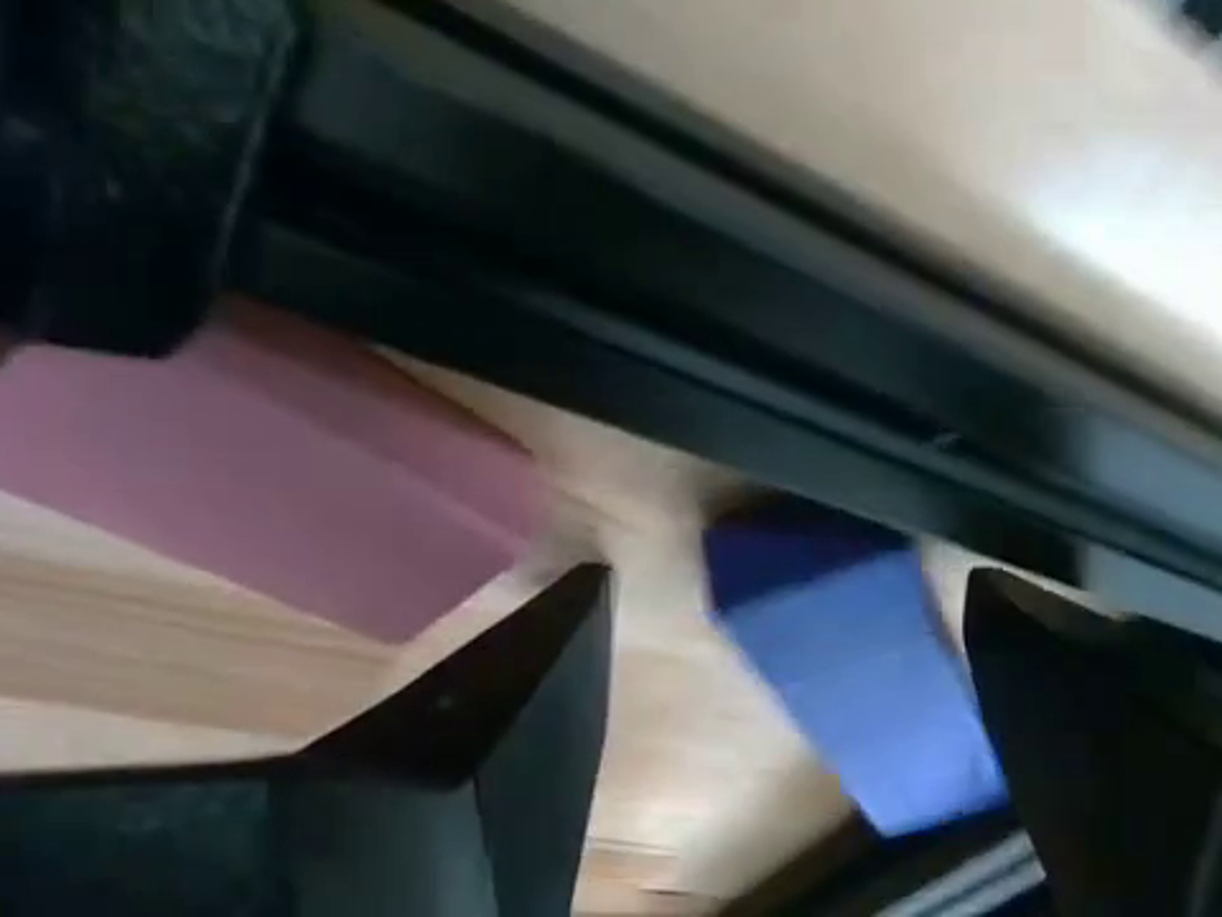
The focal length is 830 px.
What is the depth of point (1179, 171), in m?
0.07
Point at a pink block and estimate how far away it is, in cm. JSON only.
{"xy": [263, 457], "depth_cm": 7.3}
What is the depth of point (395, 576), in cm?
8.6
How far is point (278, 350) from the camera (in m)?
0.07
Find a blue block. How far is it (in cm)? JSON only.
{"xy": [823, 594], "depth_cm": 9.1}
